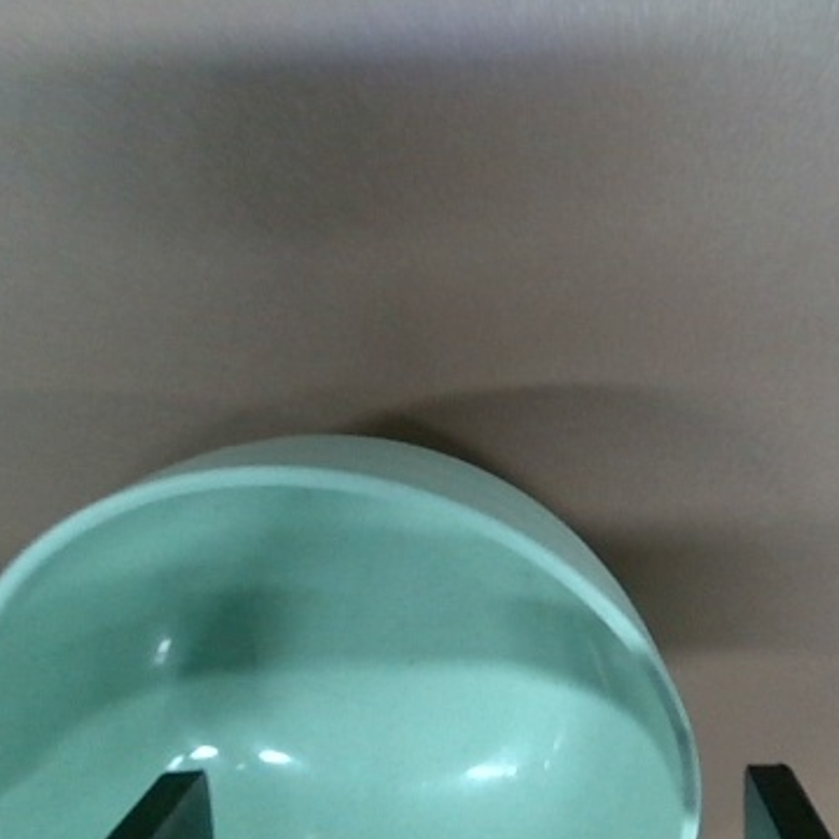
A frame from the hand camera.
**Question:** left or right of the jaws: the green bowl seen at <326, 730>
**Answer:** Left

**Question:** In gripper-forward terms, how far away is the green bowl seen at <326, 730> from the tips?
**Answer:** 5 cm

